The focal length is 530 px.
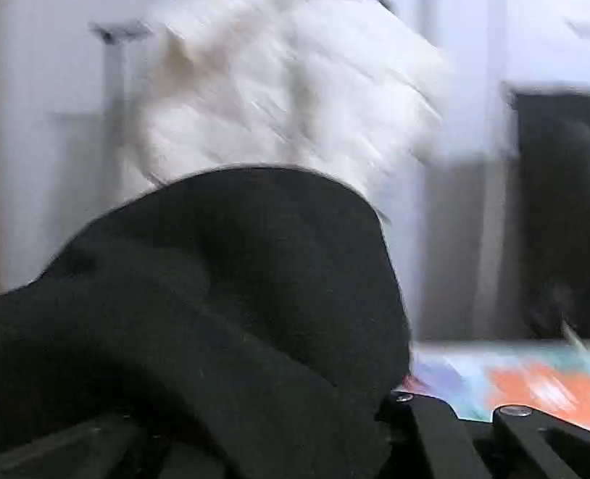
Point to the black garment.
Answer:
[217, 314]

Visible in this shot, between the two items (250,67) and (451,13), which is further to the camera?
(451,13)

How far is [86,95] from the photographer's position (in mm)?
1337

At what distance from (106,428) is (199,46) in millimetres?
793

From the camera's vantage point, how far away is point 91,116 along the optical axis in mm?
1351

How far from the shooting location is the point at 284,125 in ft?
2.974

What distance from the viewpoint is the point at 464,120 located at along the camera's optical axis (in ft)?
4.038

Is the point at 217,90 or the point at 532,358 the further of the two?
the point at 217,90

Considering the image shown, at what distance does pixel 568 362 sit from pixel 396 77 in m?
0.524

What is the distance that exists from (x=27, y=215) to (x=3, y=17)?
1.935ft

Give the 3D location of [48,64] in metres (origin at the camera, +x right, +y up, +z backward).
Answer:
(-0.686, 0.485, -1.325)

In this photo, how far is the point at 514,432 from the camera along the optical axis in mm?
79

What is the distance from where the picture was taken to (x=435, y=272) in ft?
4.321

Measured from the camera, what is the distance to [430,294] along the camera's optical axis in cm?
132.9

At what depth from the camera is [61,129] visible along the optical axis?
1367mm

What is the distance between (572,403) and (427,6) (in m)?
0.966

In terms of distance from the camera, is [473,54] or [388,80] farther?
[473,54]

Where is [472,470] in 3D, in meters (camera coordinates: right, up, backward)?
(0.025, -0.033, -0.069)
